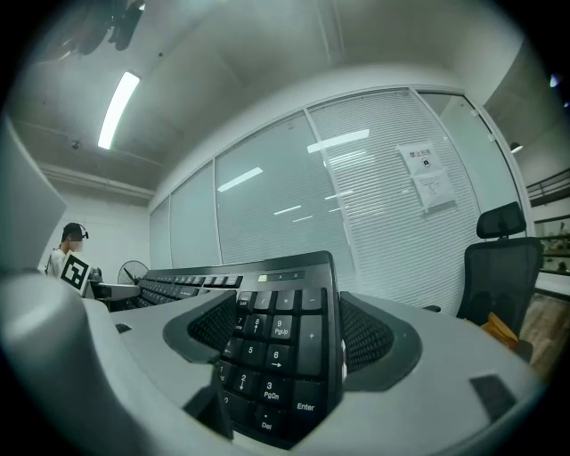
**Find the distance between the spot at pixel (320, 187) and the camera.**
34.8 inches

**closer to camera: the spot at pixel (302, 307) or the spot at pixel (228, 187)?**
the spot at pixel (302, 307)

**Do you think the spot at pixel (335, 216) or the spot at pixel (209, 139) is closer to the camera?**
the spot at pixel (335, 216)

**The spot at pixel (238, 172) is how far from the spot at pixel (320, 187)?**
30.3 inches

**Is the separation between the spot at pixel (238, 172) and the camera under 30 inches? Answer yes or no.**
no

